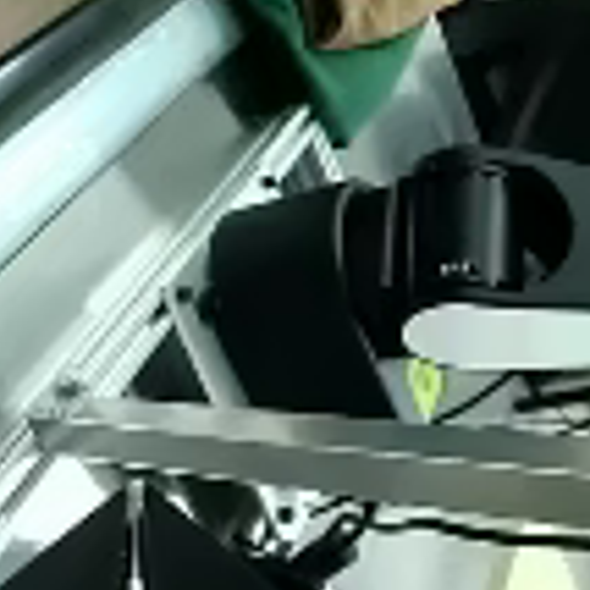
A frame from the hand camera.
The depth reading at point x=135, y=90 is 659 millimetres.
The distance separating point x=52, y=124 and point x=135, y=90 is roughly 79 millimetres.
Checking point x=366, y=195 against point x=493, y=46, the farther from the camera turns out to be point x=493, y=46.
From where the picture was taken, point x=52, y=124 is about 589 millimetres away.
